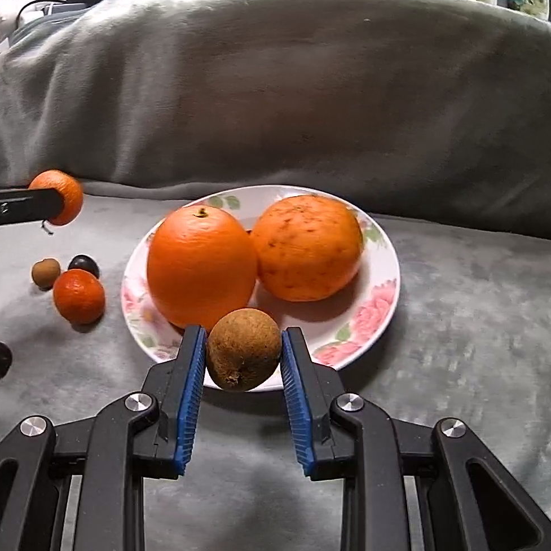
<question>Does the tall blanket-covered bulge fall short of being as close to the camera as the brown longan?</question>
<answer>Yes</answer>
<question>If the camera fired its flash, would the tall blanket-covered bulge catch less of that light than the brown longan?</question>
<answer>Yes</answer>
